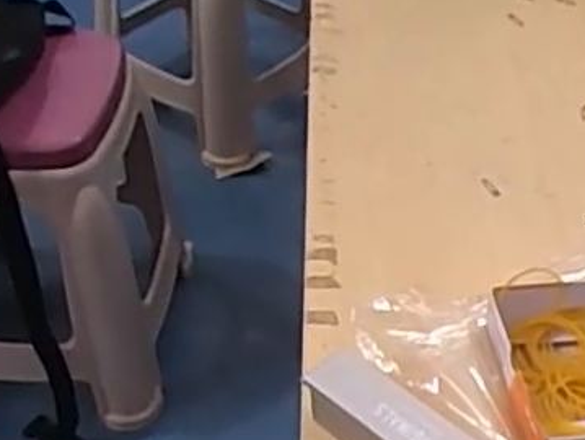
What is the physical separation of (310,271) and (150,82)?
1.398m

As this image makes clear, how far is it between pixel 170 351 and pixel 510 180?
1014 millimetres

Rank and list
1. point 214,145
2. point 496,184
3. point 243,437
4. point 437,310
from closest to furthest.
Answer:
point 437,310, point 496,184, point 243,437, point 214,145

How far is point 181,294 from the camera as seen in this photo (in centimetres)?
161.9

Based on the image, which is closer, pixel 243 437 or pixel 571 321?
pixel 571 321

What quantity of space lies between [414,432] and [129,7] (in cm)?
182.4

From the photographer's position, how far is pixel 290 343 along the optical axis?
1478 millimetres

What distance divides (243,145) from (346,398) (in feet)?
4.800

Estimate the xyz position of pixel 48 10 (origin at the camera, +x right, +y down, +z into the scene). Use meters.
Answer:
(-0.350, -0.302, 1.424)

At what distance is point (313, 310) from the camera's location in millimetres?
572

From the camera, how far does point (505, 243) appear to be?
0.712 metres

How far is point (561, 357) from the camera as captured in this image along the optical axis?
1.739 ft

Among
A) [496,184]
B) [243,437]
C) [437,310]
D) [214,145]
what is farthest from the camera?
[214,145]

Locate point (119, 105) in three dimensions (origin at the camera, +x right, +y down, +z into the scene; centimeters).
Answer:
(-24.2, -16.2, 138.0)

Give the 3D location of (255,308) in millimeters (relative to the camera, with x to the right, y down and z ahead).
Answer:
(-60, 145, 1551)

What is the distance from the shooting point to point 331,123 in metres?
0.740

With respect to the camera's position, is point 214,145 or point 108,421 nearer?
point 108,421

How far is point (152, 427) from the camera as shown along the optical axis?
56.49 inches

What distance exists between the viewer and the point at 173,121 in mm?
1954

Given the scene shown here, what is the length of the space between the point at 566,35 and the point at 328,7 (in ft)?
0.700

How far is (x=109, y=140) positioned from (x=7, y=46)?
178 millimetres

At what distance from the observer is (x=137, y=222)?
64.12 inches

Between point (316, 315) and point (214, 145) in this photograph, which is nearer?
point (316, 315)
